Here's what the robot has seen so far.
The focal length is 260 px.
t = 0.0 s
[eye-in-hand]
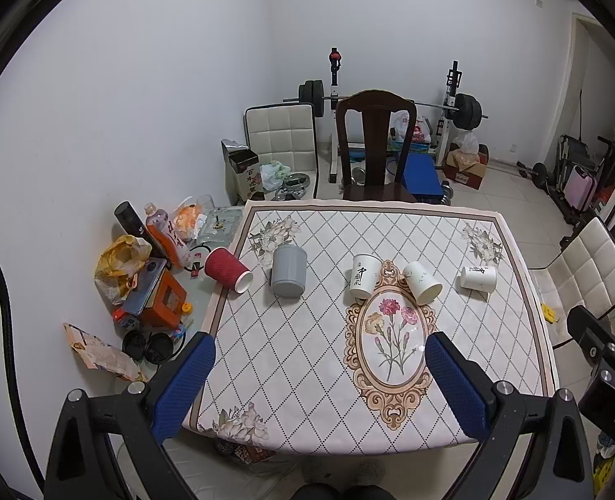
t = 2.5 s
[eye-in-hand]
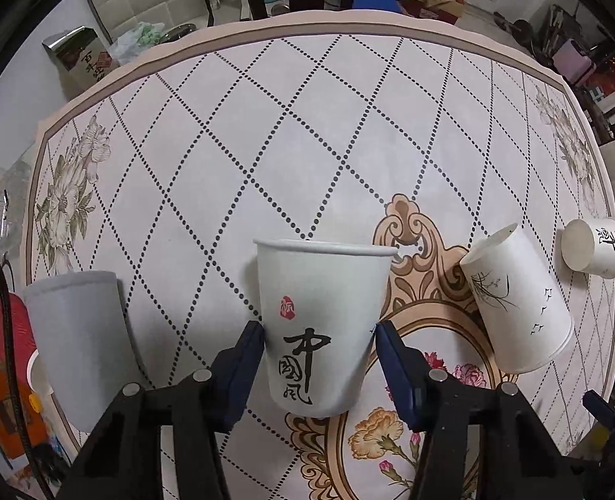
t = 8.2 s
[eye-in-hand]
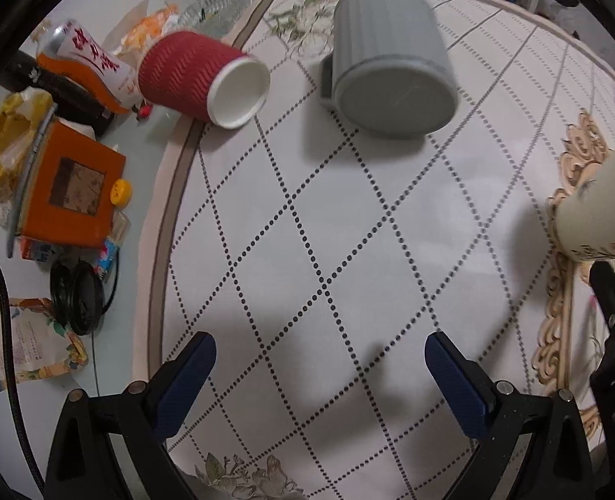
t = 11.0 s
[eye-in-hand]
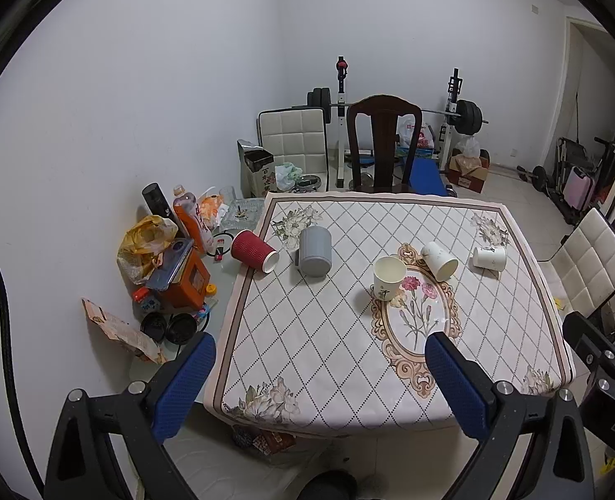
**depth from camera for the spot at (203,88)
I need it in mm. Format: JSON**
{"estimate_mm": 797}

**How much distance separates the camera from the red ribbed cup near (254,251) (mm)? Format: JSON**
{"estimate_mm": 618}

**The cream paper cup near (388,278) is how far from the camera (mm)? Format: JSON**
{"estimate_mm": 502}

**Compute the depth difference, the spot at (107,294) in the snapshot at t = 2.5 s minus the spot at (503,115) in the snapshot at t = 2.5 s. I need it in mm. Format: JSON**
{"estimate_mm": -52}

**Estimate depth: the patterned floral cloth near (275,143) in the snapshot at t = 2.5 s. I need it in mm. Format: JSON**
{"estimate_mm": 174}

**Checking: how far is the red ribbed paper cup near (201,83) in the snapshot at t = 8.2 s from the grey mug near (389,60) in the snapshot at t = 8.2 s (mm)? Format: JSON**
{"estimate_mm": 125}

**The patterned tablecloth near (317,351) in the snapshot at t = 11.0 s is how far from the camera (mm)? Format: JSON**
{"estimate_mm": 497}

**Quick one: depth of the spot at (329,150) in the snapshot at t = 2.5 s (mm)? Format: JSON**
{"estimate_mm": 174}

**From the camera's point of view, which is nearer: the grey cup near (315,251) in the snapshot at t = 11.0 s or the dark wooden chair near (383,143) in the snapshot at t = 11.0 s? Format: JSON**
{"estimate": "grey cup"}

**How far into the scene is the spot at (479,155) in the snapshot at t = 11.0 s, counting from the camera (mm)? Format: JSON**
{"estimate_mm": 1833}

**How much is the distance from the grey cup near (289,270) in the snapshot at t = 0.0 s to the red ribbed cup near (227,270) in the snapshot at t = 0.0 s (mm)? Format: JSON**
{"estimate_mm": 154}

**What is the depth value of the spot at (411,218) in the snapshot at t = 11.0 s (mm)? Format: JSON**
{"estimate_mm": 740}

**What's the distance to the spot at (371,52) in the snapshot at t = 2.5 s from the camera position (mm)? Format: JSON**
{"estimate_mm": 185}

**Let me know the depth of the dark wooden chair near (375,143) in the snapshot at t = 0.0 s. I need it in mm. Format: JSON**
{"estimate_mm": 1216}

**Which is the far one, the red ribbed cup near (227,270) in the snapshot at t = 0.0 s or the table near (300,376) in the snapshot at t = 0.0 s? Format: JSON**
{"estimate": "red ribbed cup"}

